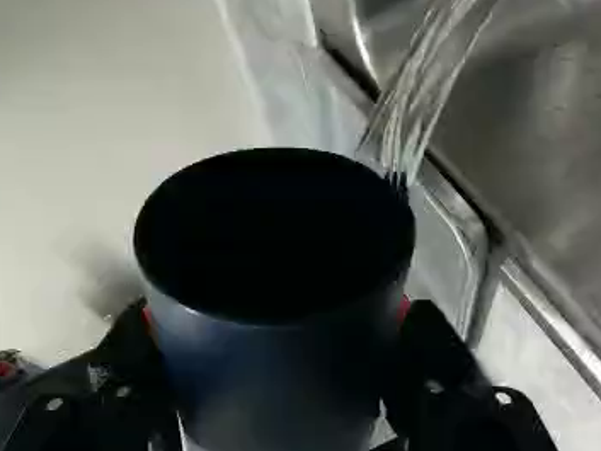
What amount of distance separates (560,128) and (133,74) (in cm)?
43.7

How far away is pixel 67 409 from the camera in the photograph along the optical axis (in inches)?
4.62

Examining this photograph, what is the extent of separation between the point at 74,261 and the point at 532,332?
0.631 meters

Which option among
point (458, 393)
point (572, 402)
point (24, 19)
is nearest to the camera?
point (458, 393)

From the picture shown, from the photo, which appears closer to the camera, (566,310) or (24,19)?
(566,310)

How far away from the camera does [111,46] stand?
17.34 inches

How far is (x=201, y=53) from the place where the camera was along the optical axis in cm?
48.2

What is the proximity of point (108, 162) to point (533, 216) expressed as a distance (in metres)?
0.498

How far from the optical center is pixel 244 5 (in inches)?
17.23

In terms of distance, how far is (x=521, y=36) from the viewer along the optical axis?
360 millimetres

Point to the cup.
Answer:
(278,412)

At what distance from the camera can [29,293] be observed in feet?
2.149

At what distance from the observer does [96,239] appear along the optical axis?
2.044 feet

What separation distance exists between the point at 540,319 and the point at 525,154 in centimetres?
11.8

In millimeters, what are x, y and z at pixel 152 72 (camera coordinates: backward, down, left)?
(-477, -185, 179)

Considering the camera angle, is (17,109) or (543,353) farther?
(17,109)

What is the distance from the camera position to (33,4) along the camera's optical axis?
1.264 ft

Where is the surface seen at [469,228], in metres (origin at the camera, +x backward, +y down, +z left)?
(-0.273, 0.002, -0.110)
